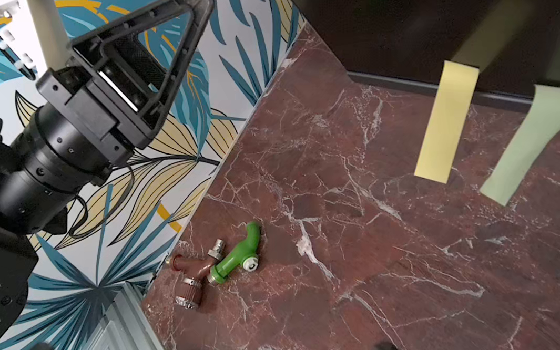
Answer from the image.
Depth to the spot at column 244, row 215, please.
57.2 cm

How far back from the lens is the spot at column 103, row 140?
19.2 cm

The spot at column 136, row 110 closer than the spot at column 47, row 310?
yes

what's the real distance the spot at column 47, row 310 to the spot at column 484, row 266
64.2 cm

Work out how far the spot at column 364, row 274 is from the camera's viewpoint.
44.5 cm

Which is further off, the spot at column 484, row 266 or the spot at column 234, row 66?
the spot at column 234, row 66

